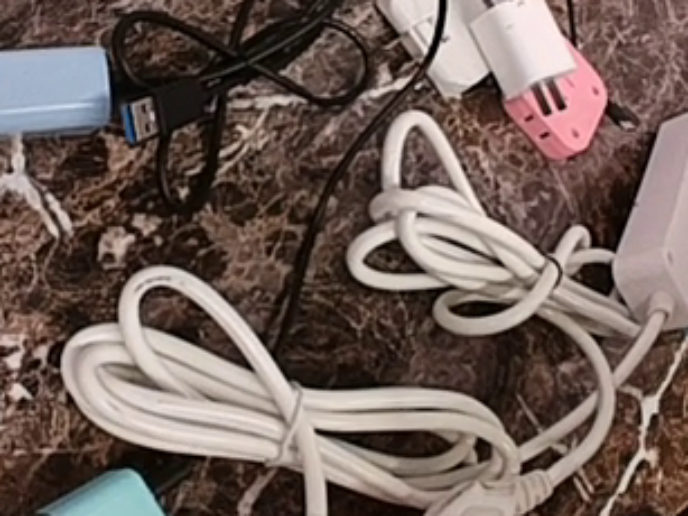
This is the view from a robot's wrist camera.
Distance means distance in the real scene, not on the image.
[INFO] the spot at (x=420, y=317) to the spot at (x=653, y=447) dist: 17 cm.
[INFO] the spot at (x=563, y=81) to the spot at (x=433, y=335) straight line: 16 cm.
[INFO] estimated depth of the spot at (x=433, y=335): 33 cm.
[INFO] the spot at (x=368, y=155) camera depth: 34 cm.
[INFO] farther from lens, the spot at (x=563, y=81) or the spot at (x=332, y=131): The spot at (x=563, y=81).
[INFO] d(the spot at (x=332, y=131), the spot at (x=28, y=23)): 14 cm.
